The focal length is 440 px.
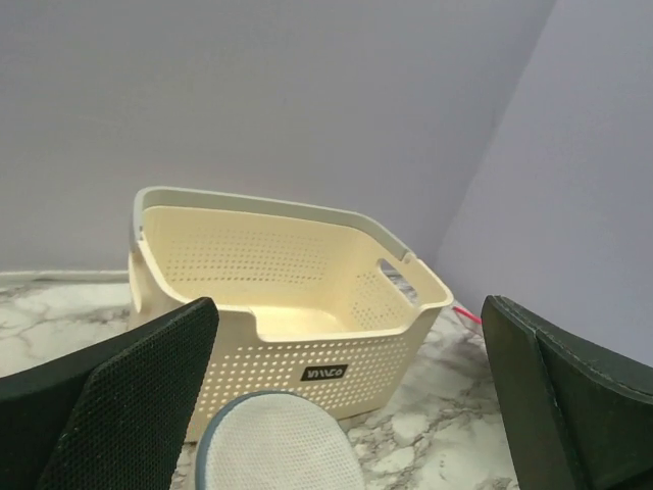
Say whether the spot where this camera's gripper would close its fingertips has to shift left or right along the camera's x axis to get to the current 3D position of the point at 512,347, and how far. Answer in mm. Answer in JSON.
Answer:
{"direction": "right", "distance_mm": 43}

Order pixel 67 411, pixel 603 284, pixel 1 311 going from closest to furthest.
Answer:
pixel 67 411 < pixel 1 311 < pixel 603 284

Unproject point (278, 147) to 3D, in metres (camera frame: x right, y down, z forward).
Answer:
(-0.079, -0.165, 0.762)

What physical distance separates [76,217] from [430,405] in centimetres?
59.1

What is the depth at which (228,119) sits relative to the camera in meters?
0.697

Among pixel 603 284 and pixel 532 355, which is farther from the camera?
pixel 603 284

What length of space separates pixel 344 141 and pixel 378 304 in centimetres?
31.1

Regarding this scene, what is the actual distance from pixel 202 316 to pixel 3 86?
57.5cm

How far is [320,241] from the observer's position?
728 mm

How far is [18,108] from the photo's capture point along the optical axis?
22.57 inches

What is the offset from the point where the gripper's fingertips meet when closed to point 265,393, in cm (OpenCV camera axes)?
(-6.2, 11.6, 26.2)

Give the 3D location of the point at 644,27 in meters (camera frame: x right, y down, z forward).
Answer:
(0.577, -0.397, 0.746)

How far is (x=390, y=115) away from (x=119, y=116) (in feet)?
1.499

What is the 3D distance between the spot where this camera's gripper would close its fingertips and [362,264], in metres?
0.591

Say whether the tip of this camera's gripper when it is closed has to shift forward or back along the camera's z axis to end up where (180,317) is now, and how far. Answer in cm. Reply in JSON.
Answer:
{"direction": "back", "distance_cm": 2.4}

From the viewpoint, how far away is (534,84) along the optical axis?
0.924 m

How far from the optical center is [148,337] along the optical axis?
10.8 centimetres

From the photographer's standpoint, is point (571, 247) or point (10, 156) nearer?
point (10, 156)

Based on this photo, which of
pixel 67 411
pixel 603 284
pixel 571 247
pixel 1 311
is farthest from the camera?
pixel 571 247

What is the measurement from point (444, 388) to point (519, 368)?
25.69 inches

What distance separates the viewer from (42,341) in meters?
0.564

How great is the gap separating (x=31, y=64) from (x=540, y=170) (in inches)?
34.57

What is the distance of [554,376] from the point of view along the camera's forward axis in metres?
0.089

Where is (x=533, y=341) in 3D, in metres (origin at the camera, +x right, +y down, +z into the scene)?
(0.049, 0.023, 0.100)

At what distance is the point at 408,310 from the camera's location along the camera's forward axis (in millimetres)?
641

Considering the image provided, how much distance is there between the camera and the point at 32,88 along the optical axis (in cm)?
56.8
